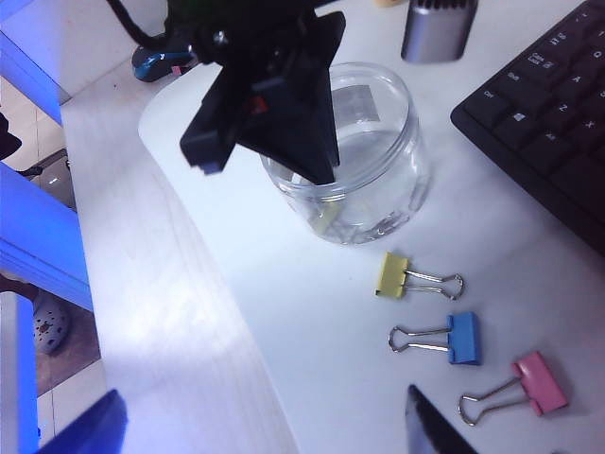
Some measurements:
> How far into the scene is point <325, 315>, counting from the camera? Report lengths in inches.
10.6 inches
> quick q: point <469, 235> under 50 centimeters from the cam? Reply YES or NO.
YES
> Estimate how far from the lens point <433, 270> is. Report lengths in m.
0.259 meters
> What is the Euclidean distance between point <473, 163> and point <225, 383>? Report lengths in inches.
9.5 inches
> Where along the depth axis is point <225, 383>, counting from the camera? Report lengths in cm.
33.2 centimeters
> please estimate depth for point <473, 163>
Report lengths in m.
0.285 meters
